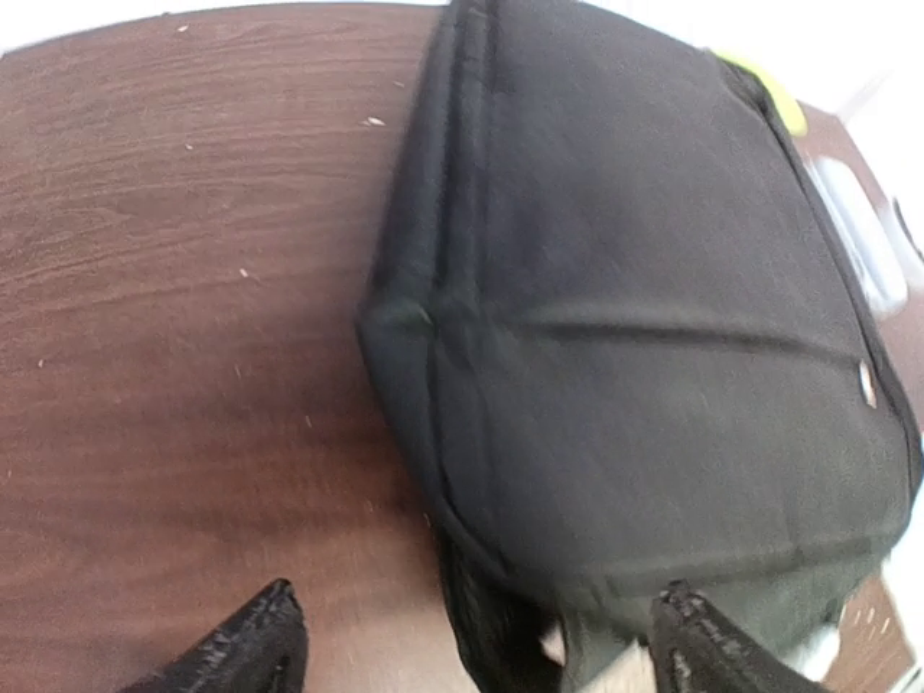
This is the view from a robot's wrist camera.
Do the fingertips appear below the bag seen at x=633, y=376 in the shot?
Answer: Yes
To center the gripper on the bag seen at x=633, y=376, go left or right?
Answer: Right
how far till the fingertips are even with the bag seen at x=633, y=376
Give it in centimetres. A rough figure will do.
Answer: About 10 cm
